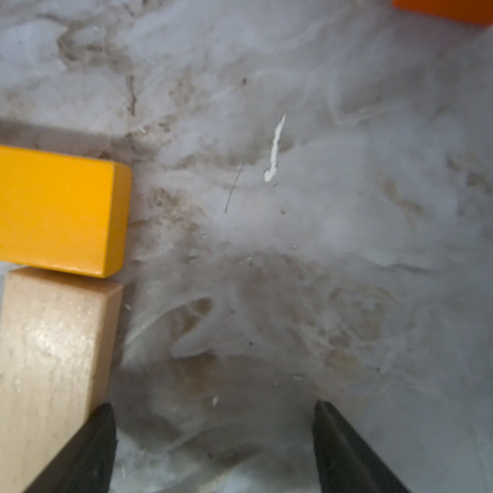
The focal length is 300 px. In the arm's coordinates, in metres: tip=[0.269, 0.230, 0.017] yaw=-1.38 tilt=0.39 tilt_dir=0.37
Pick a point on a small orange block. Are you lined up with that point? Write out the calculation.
Small orange block: pixel (479, 5)
Going straight down, the gripper lands at: (218, 413)
Gap right in the picture: about 0.066 m
Gap up in the picture: about 0.110 m
Picture right, in the arm's axes = (cos(yaw), sin(yaw)) = (cos(-1.38), sin(-1.38)) = (0.190, -0.982)
Picture up, in the arm's axes = (-sin(yaw), cos(yaw)) = (0.982, 0.190)
Move = gap right * picture right + gap up * picture up = 0.066 * (0.190, -0.982) + 0.110 * (0.982, 0.190) = (0.121, -0.044) m
New position = tip + move = (0.269, 0.230) + (0.121, -0.044) = (0.390, 0.186) m
Length of the move = sqrt(0.121^2 + (-0.044)^2) = 0.129 m
Lined up (within 0.02 m)? 0.129 >= 0.02, so no
